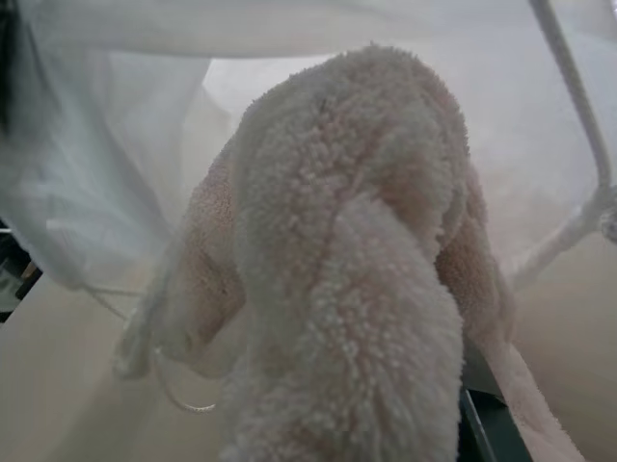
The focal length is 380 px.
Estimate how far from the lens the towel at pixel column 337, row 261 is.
5.3 centimeters
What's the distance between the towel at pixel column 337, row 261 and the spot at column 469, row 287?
4.6 centimeters
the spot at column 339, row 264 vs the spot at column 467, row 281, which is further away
The spot at column 467, row 281
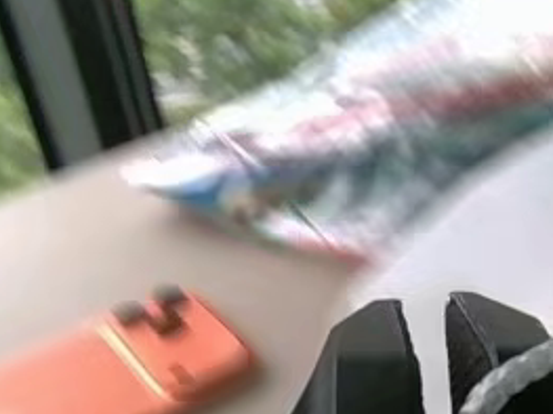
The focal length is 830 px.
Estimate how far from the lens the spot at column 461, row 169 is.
40.6 centimeters
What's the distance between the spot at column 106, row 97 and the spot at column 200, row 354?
70.0 centimeters
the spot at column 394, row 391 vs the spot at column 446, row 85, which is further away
The spot at column 446, row 85
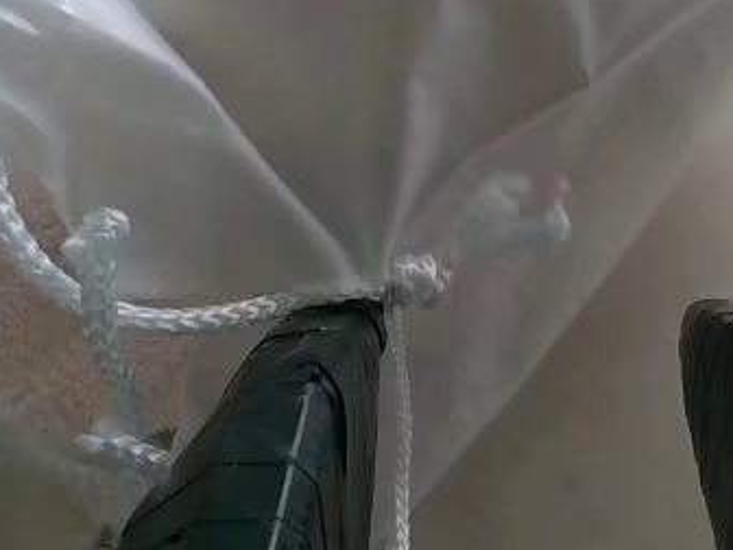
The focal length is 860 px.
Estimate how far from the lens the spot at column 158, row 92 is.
10.7 centimeters
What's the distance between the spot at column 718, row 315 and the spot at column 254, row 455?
5.2 centimeters
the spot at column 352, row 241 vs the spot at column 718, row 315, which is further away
The spot at column 352, row 241
